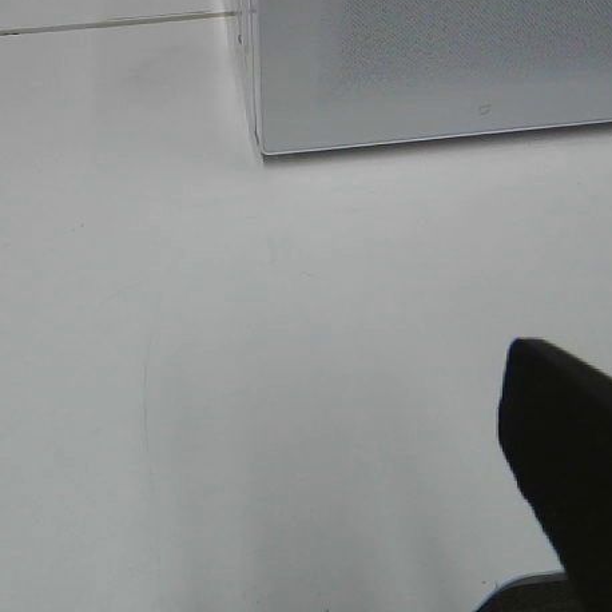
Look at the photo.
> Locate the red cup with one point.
no red cup in view
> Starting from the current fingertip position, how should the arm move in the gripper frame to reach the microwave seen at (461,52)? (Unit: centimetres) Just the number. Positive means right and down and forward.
[15.8, -4.5, 38.1]
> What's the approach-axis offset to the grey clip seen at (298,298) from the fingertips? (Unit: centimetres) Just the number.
not visible
